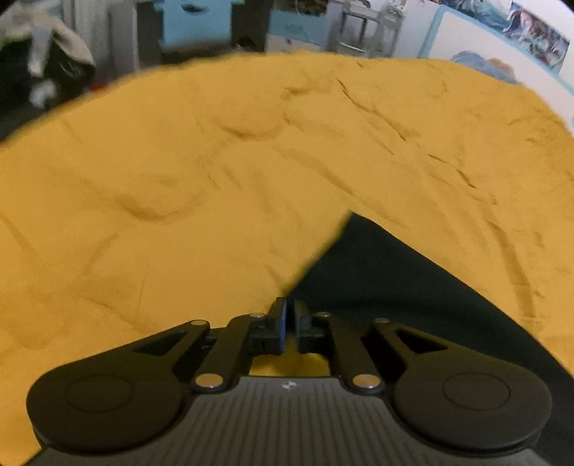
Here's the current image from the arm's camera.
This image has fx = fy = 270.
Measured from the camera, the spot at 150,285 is 15.1 cm away.
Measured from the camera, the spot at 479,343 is 17.4 cm away.
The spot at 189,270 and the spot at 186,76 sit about 25.8 cm from each other.
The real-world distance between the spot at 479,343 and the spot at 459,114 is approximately 58.8 cm.
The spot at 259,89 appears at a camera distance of 29.6 cm.
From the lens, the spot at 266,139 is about 26.4 cm away.
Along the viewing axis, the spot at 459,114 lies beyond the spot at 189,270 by 34.5 cm.
